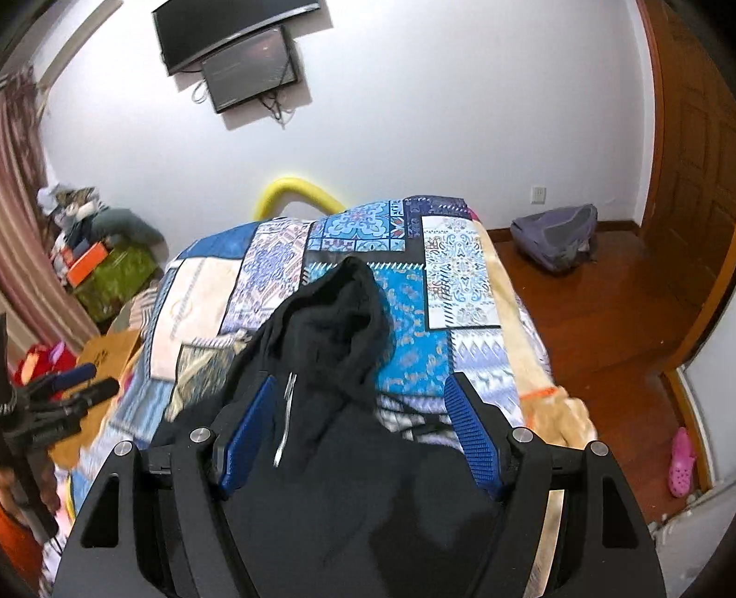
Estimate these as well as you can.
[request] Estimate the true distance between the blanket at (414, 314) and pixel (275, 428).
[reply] Roughly 11.1 in
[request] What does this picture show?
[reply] A bedroom seen from a robot gripper's camera, with a black garment spread on a bed with a patchwork cover, piled belongings on the left and a wooden door on the right.
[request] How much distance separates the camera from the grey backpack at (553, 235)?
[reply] Roughly 41.9 in
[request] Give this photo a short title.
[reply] Black garment on a patchwork bed
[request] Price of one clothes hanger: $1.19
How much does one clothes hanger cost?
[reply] $1.19
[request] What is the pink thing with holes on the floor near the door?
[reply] It looks like a pink clog-style shoe.
